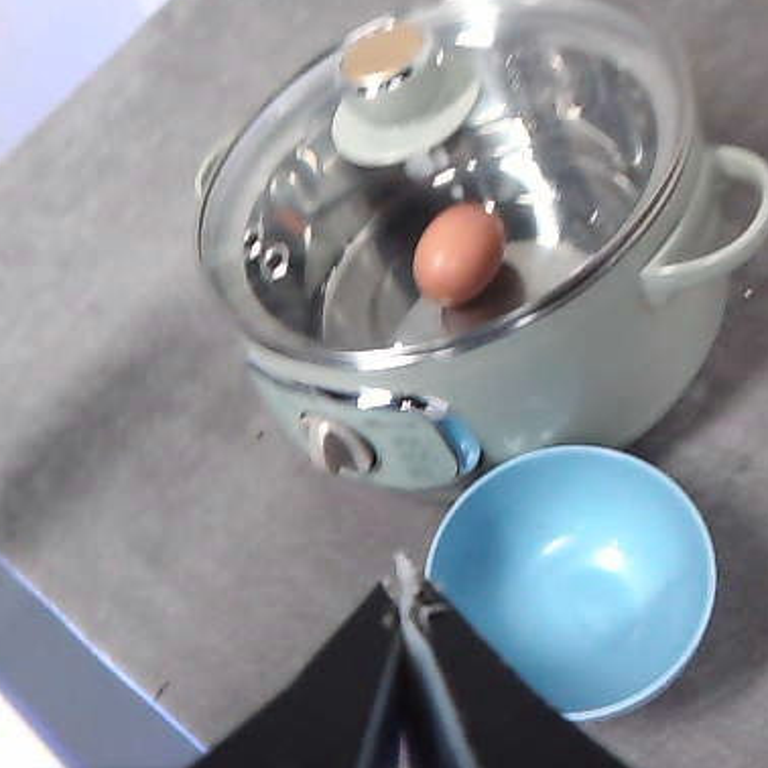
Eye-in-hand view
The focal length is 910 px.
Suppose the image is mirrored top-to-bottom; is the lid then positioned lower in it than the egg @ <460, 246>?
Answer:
yes
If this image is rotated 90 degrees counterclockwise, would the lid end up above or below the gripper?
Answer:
above
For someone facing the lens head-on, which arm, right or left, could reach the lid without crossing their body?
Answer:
left
